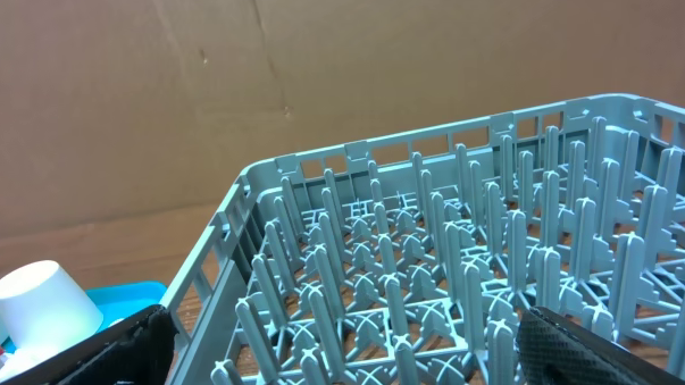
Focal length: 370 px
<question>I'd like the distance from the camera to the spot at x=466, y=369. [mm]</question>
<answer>262mm.</answer>
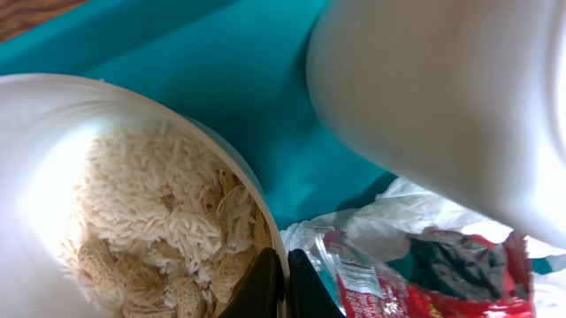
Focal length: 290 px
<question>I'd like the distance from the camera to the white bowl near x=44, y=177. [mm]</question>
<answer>100mm.</answer>
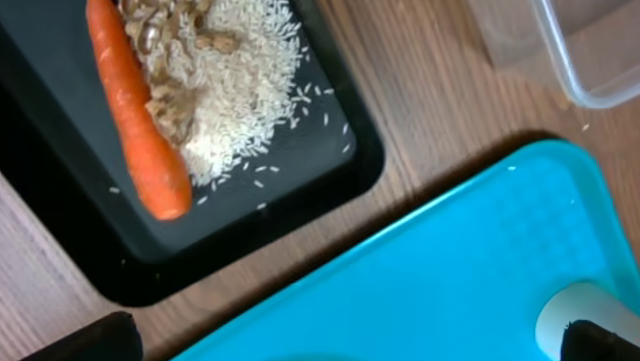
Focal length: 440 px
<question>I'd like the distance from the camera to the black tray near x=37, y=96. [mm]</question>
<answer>269mm.</answer>
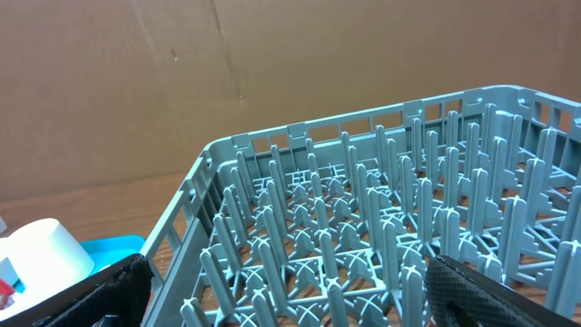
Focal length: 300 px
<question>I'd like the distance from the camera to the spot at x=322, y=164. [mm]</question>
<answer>508mm.</answer>
